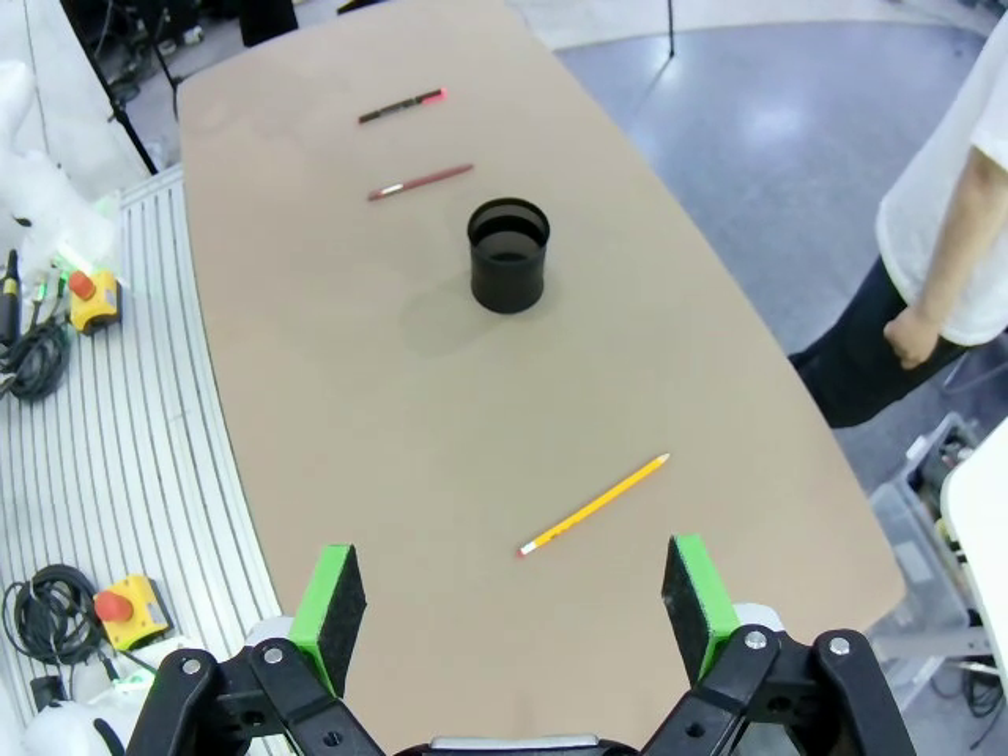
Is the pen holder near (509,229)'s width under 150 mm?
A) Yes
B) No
A) Yes
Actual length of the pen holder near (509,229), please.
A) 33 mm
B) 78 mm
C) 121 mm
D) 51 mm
C) 121 mm
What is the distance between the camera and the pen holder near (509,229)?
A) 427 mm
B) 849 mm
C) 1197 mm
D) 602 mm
D) 602 mm
